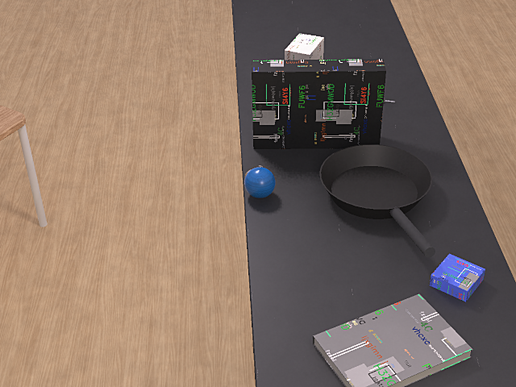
The real-world distance between the box located at <317, 103> and the pan located at <378, 185> is approximately 23 cm.
The vector from the ball located at <260, 182> to the surface at <490, 305> has a length of 53 cm.
The depth at the ball located at <260, 182> is 172 cm.
The distance between the lens and the surface at <185, 260> is 280 cm.
Behind the surface at <490, 305>, at a greater camera distance, sits the pan located at <378, 185>, by 30 cm.
The range from the camera to the box located at <317, 103> is 183 cm.
